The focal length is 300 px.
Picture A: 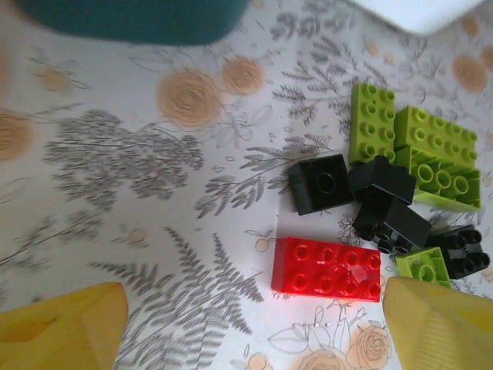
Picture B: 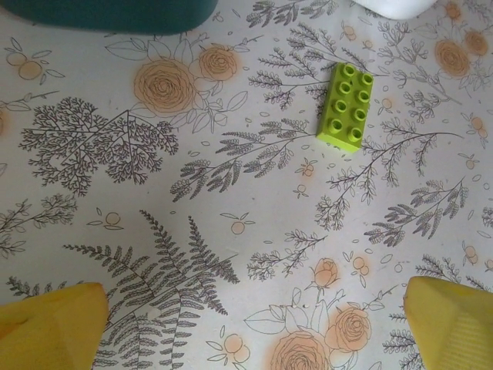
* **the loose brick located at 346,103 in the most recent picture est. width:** 33 millimetres
